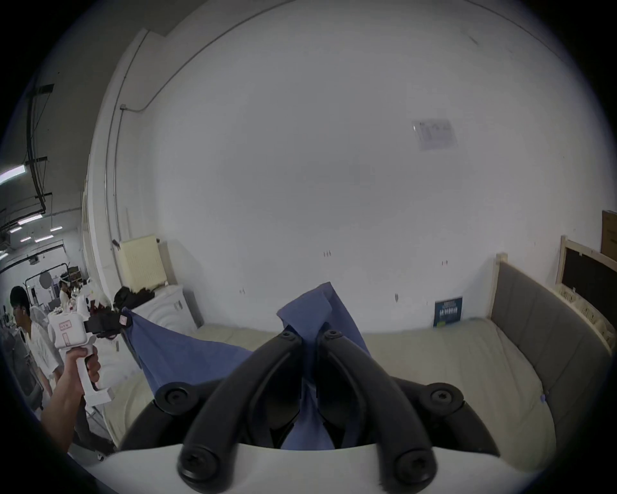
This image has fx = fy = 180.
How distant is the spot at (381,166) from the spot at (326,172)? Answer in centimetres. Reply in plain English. The segment joining the spot at (326,172) and the spot at (381,166) has a length of 27.3 centimetres.
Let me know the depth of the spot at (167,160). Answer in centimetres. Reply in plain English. Along the camera's viewing axis, the spot at (167,160) is 124.0 centimetres out.
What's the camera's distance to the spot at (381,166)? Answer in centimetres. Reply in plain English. In camera coordinates, the spot at (381,166) has a depth of 76.9 centimetres.
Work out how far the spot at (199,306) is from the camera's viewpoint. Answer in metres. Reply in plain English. The camera sees the spot at (199,306) at a depth of 1.450 metres.
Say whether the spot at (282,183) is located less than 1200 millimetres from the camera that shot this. Yes
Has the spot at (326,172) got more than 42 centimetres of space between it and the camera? Yes
